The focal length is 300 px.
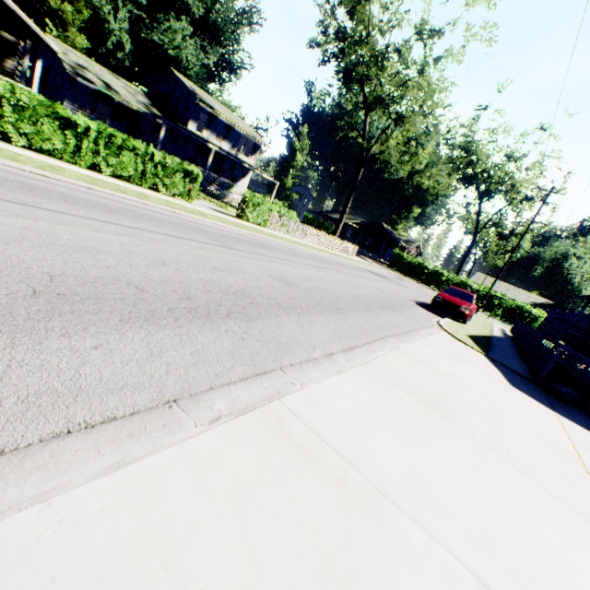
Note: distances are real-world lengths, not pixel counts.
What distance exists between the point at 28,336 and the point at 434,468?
3.69m

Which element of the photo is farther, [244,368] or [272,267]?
[272,267]

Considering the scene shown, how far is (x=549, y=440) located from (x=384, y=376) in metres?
3.15

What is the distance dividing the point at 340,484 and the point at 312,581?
71cm

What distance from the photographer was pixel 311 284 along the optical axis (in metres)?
8.89

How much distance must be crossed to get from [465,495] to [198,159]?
3683 cm

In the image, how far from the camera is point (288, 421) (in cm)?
259

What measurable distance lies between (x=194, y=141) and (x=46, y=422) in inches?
1397

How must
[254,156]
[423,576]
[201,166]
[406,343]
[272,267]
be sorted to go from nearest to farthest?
1. [423,576]
2. [406,343]
3. [272,267]
4. [201,166]
5. [254,156]

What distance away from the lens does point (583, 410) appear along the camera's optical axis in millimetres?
8234

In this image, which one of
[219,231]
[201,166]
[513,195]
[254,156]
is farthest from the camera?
[513,195]

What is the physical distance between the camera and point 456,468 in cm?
294

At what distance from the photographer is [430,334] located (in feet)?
30.5

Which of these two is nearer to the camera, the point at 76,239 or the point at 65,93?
the point at 76,239

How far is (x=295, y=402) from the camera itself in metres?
2.91

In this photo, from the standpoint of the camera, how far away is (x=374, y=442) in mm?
2826

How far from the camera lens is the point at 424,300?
20.2 metres

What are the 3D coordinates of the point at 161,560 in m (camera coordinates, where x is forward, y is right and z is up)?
(1.35, -0.61, -1.22)

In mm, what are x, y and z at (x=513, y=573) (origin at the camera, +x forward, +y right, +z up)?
(2072, 1538, -1959)

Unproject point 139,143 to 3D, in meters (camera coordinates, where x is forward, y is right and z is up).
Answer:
(12.85, -6.77, 6.61)

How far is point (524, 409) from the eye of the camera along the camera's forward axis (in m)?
5.88

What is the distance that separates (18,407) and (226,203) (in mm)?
30103

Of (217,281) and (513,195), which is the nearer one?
(217,281)
